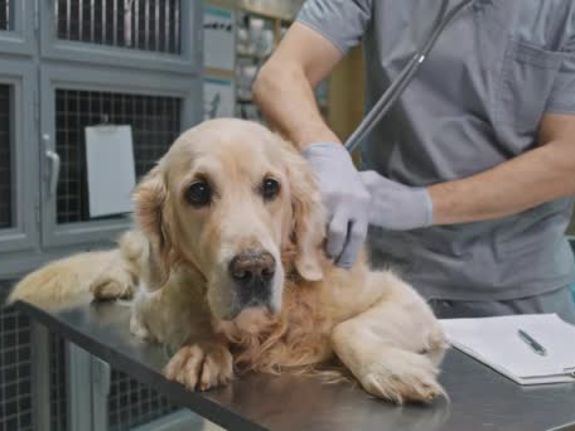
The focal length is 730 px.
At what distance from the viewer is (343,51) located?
1518mm

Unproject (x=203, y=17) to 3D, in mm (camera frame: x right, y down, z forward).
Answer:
(-330, -782, 2880)

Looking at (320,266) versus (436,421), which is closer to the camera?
(436,421)

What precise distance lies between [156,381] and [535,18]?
0.98 metres

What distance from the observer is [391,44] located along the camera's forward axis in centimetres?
146

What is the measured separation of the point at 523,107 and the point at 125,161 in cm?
156

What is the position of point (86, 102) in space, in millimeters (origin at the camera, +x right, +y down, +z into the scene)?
(-669, -376, 2449)

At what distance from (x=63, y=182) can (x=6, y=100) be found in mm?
340

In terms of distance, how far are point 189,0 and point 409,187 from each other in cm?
166

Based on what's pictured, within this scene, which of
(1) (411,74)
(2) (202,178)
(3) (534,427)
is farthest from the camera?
(1) (411,74)

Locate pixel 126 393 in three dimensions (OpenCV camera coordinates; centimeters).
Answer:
(-59, 66, 272)

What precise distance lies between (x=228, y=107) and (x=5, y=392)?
1.54 meters

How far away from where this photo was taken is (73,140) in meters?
2.45

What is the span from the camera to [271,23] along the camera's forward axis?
3.62 metres

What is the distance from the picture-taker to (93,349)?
114cm

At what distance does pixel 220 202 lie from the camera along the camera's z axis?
97 centimetres

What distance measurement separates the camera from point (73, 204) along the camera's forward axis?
2.47 meters

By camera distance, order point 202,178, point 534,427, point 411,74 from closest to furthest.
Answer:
point 534,427
point 202,178
point 411,74

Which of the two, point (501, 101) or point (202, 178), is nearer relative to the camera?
point (202, 178)

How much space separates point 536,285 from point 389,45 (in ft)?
1.84

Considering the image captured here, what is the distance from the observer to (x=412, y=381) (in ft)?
2.69

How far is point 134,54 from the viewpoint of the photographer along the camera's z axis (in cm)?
250

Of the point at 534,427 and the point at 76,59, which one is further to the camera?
the point at 76,59
